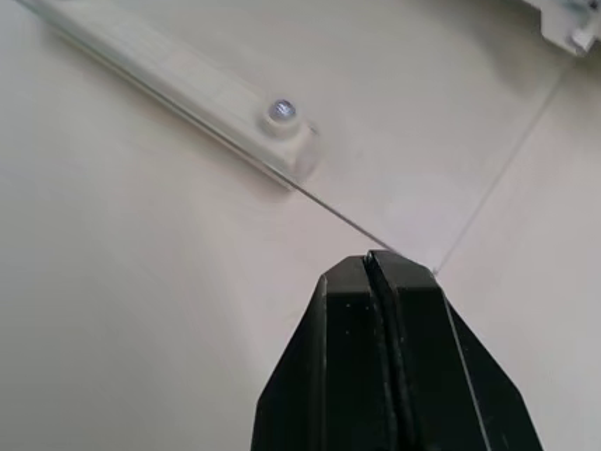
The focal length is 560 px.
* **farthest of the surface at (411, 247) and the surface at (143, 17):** The surface at (143, 17)
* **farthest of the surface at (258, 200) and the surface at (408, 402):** The surface at (258, 200)
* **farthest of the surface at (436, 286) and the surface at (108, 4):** The surface at (108, 4)
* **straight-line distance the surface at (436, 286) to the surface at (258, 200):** 13.7 cm
